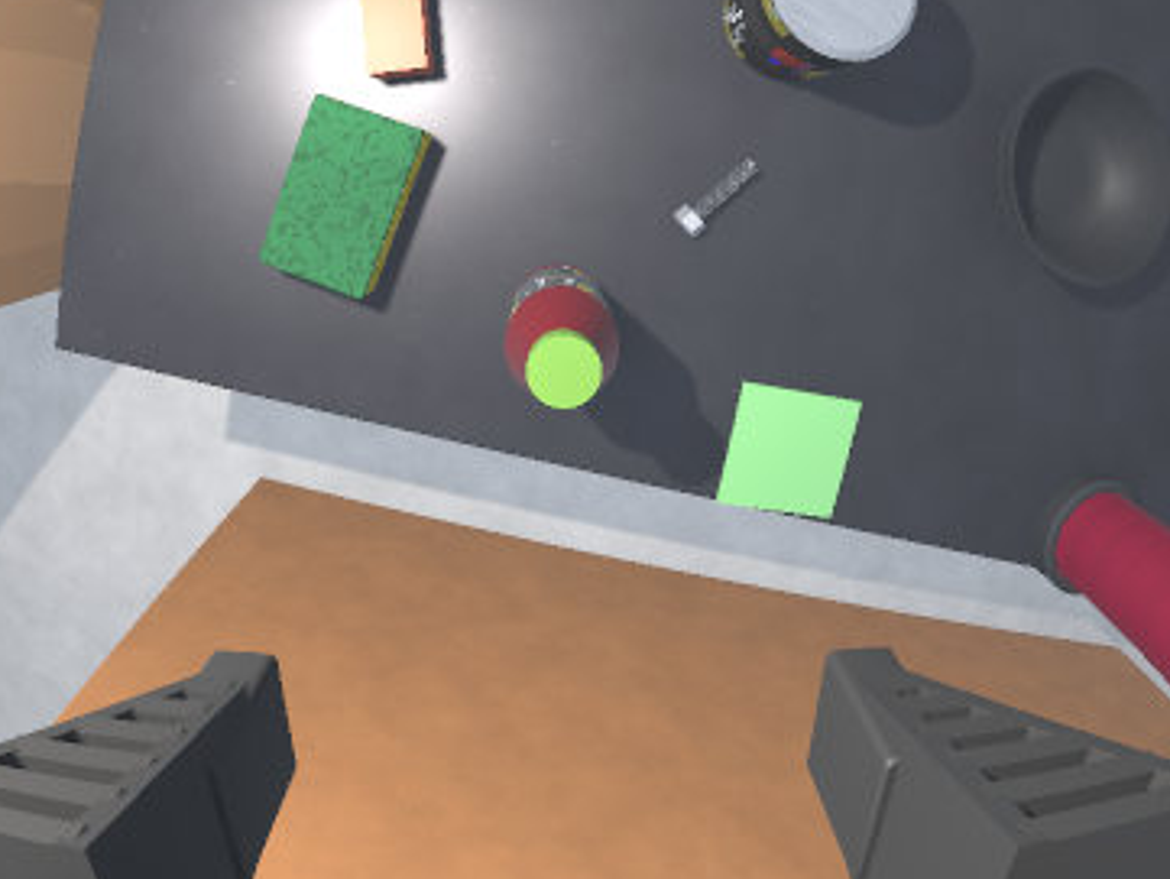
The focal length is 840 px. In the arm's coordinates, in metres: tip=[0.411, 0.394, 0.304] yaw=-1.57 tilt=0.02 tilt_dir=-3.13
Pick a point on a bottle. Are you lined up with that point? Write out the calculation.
Bottle: at (562, 355)
Spot straight below the gripper: (549, 345)
Gap right in the picture ~ 0.005 m
Gap up in the picture ~ -0.004 m
Picture right, in the arm's axes = (cos(yaw), sin(yaw)) = (cos(-1.57), sin(-1.57)) = (0.001, -1.000)
Picture up, in the arm's axes = (-sin(yaw), cos(yaw)) = (1.000, 0.001)
Move = gap right * picture right + gap up * picture up = 0.005 * (0.001, -1.000) + (-0.004) * (1.000, 0.001) = (-0.004, -0.005) m
Target = tip + move = (0.411, 0.394) + (-0.004, -0.005) = (0.407, 0.389) m
Distance to move = sqrt((-0.004)**2 + (-0.005)**2) = 0.006 m
Lined up (within 0.02 m)? 0.006 < 0.02, so yes
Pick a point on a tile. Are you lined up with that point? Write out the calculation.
Tile: at (789, 449)
Spot straight below the gripper: (549, 345)
Gap right in the picture ~ 0.148 m
Gap up in the picture ~ -0.098 m
Picture right, in the arm's axes = (cos(yaw), sin(yaw)) = (cos(-1.57), sin(-1.57)) = (0.001, -1.000)
Picture up, in the arm's axes = (-sin(yaw), cos(yaw)) = (1.000, 0.001)
Move = gap right * picture right + gap up * picture up = 0.148 * (0.001, -1.000) + (-0.098) * (1.000, 0.001) = (-0.098, -0.148) m
Target = tip + move = (0.411, 0.394) + (-0.098, -0.148) = (0.313, 0.246) m
Distance to move = sqrt((-0.098)**2 + (-0.148)**2) = 0.178 m
Lined up (within 0.02 m)? 0.178 >= 0.02, so no
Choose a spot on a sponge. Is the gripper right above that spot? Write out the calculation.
Sponge: at (345, 196)
Spot straight below the gripper: (549, 345)
Gap right in the picture ~ -0.109 m
Gap up in the picture ~ 0.059 m
Picture right, in the arm's axes = (cos(yaw), sin(yaw)) = (cos(-1.57), sin(-1.57)) = (0.001, -1.000)
Picture up, in the arm's axes = (-sin(yaw), cos(yaw)) = (1.000, 0.001)
Move = gap right * picture right + gap up * picture up = -0.109 * (0.001, -1.000) + 0.059 * (1.000, 0.001) = (0.059, 0.109) m
Target = tip + move = (0.411, 0.394) + (0.059, 0.109) = (0.470, 0.503) m
Distance to move = sqrt(0.059**2 + 0.109**2) = 0.124 m
Lined up (within 0.02 m)? 0.124 >= 0.02, so no
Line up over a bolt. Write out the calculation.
Bolt: at (714, 199)
Spot straight below the gripper: (549, 345)
Gap right in the picture ~ 0.094 m
Gap up in the picture ~ 0.053 m
Picture right, in the arm's axes = (cos(yaw), sin(yaw)) = (cos(-1.57), sin(-1.57)) = (0.001, -1.000)
Picture up, in the arm's axes = (-sin(yaw), cos(yaw)) = (1.000, 0.001)
Move = gap right * picture right + gap up * picture up = 0.094 * (0.001, -1.000) + 0.053 * (1.000, 0.001) = (0.053, -0.094) m
Target = tip + move = (0.411, 0.394) + (0.053, -0.094) = (0.464, 0.300) m
Distance to move = sqrt(0.053**2 + (-0.094)**2) = 0.108 m
Already lined up (within 0.02 m)? 0.108 >= 0.02, so no
